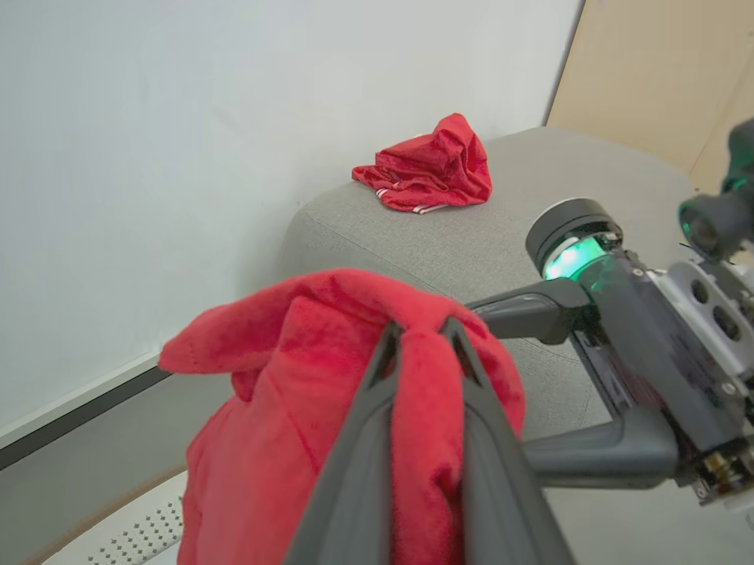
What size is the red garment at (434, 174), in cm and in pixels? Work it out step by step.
True span: about 17.7 cm
Endpoints: (382, 202), (484, 149)
Span in pixels = sqrt((484 - 382)^2 + (202 - 149)^2) = 115 px
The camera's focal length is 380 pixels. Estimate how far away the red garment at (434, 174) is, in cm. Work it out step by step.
Depth = focal length * true span / span in pixels = 380 * 17.7 / 115 = 58.5 cm
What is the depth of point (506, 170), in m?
0.760
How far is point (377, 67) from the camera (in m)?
0.779
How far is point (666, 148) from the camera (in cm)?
141.7
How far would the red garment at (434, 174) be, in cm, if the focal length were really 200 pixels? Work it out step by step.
Depth = focal length * true span / span in pixels = 200 * 17.7 / 115 = 30.8 cm
